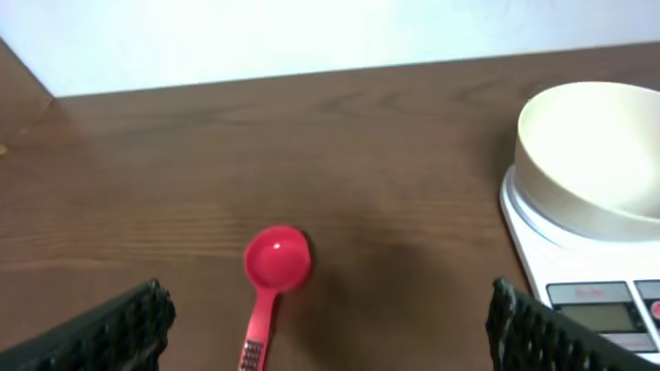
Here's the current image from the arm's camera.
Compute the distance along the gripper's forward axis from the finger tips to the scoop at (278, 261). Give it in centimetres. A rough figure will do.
21

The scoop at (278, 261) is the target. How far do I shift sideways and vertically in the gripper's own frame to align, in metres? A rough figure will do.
0.06 to the left, 0.15 down

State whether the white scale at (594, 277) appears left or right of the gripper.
right

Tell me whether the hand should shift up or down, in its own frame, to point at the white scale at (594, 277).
down

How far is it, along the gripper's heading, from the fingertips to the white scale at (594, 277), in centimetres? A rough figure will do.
16

